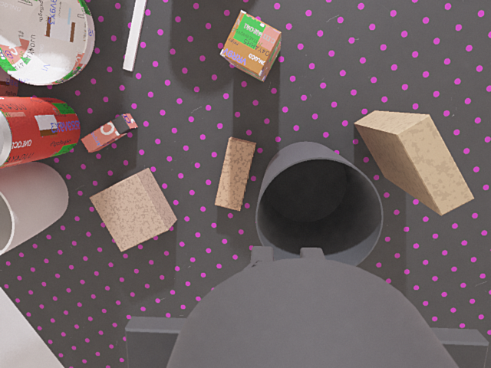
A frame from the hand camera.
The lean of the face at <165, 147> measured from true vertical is 90 deg.
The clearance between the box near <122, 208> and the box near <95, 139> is 45mm.
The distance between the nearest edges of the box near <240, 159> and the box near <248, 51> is 67mm.
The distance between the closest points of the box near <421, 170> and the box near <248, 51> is 109mm.
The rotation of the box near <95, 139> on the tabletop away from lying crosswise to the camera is 29 deg.
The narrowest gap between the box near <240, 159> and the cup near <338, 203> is 17mm.
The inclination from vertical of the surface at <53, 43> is 90 deg.
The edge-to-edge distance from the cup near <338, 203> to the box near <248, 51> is 73mm.
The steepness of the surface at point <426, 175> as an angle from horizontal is 0 deg.
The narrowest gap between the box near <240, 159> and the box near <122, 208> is 56mm.
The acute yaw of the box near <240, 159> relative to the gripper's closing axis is 78 deg.
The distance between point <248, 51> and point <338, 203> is 205mm.
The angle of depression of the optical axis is 77 deg.
